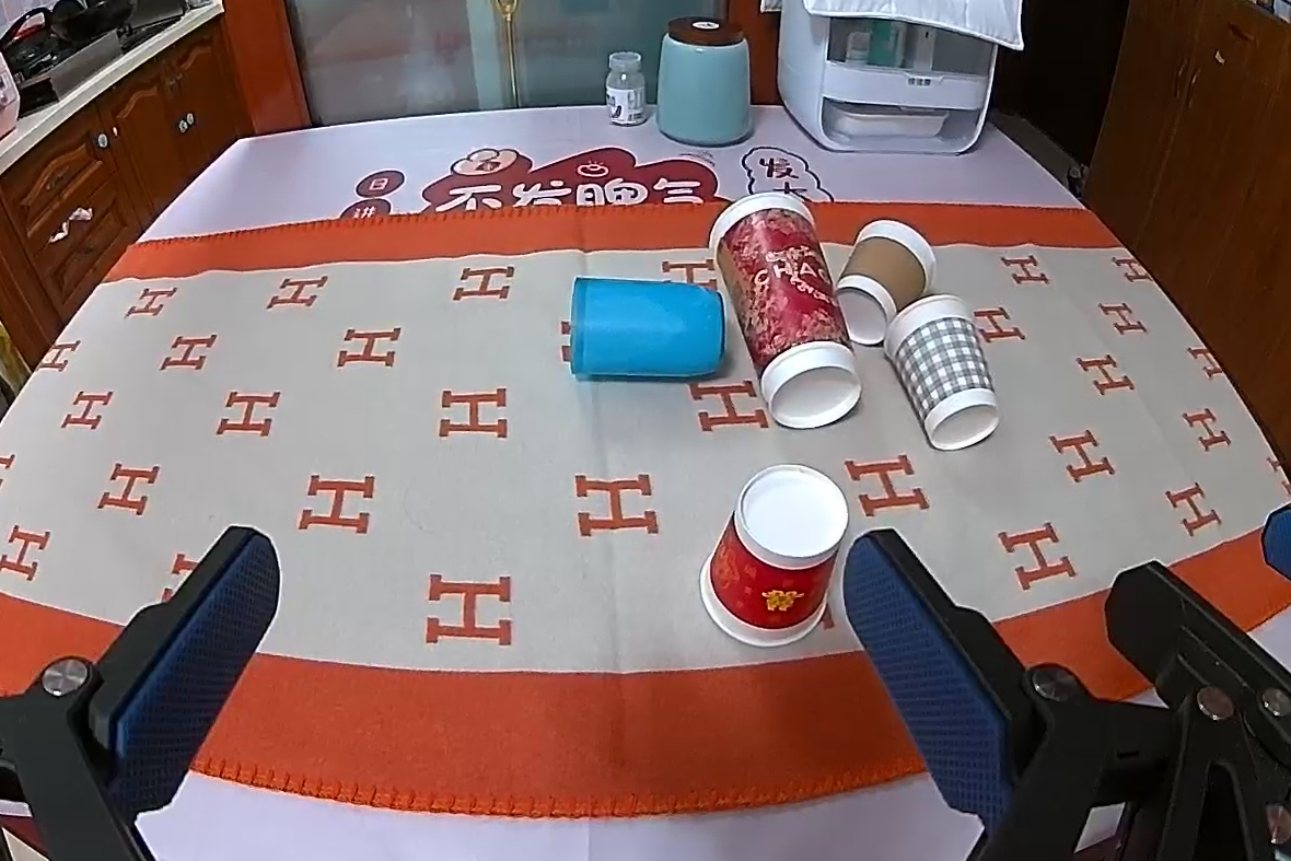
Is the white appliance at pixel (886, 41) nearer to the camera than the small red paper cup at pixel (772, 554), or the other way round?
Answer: the small red paper cup
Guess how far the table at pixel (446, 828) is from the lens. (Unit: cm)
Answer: 25.6cm
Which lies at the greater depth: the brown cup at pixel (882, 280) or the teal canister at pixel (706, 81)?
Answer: the teal canister
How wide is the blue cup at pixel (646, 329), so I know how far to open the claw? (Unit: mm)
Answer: 67mm
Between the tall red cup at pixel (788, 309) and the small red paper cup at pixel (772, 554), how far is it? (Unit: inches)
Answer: 7.5in
